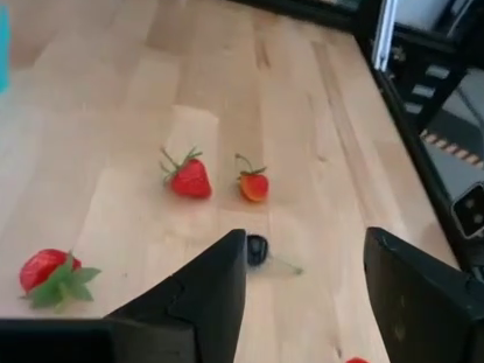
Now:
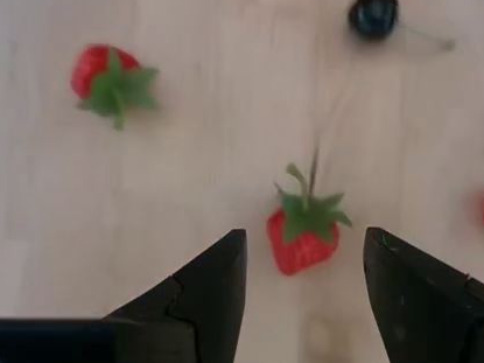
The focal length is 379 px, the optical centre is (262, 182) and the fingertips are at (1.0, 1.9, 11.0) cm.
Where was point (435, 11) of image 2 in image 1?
[290, 248]
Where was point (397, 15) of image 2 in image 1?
[267, 250]
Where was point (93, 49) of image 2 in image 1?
[50, 251]
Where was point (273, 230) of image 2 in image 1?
out of view
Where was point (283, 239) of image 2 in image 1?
out of view
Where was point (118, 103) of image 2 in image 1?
[61, 292]
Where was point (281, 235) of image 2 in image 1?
out of view
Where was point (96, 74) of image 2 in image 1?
[52, 267]
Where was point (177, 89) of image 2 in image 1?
[107, 288]
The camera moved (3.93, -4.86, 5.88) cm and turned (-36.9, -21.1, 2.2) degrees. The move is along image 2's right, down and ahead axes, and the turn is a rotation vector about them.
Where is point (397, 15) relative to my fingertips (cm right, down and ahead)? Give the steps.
In image 1: (267, 250)
Lens distortion: small
Without the rotation = (267, 250) rotated by (36.9, 21.1, -2.2) degrees = (426, -21)
Shift in y = -21 − 15 = -36 px
Pixels from centre = -21 − 182 = -203 px
Depth = (focal length × move down − pixels from centre × move ahead) / shift = (379 × (-4.86) − (-203) × 5.88) / (-36) = (-1841.94 − (-1193.64)) / (-36) = -648.3 / (-36) = 18.0 cm
Right of the camera = (x − centre x) × depth / focal length = (397 − 262) × 18.0 / 379 = 6.4 cm
Down from the camera = (y − centre y) × depth / focal length = (15 − 182) × 18.0 / 379 = -7.9 cm
From the fingertips = (right, down, depth) − fingertips = (6.4, -7.9, 18.0) − (1.0, 1.9, 11.0) = (5.4, -9.8, 7.0) cm
Between the fingers? no
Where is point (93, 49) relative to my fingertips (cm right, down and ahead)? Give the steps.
In image 1: (50, 251)
Lens distortion: small
Without the rotation = (50, 251) rotated by (36.9, 21.1, -2.2) degrees = (199, 3)
Shift in x = 199 − 93 = 106 px
Pixels from centre = 199 − 262 = -63 px
Depth = (focal length × move right − pixels from centre × move ahead) / shift = (379 × 3.93 − (-63) × 5.88) / 106 = (1489.47 − (-370.44)) / 106 = 1859.91 / 106 = 17.5 cm
Right of the camera = (x − centre x) × depth / focal length = (93 − 262) × 17.5 / 379 = -7.8 cm
Down from the camera = (y − centre y) × depth / focal length = (49 − 182) × 17.5 / 379 = -6.1 cm
From the fingertips = (right, down, depth) − fingertips = (-7.8, -6.1, 17.5) − (1.0, 1.9, 11.0) = (-8.8, -8.0, 6.5) cm
Between the fingers? no
